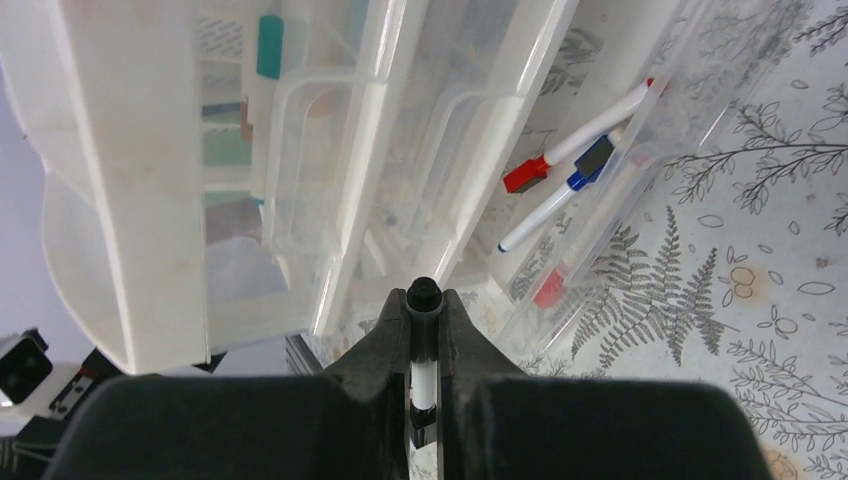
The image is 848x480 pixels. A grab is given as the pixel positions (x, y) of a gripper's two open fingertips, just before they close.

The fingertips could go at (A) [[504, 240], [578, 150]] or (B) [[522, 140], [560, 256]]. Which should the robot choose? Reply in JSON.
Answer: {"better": "B", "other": "finger_hits_object"}

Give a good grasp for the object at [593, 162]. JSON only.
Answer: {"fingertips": [[547, 133], [592, 211]]}

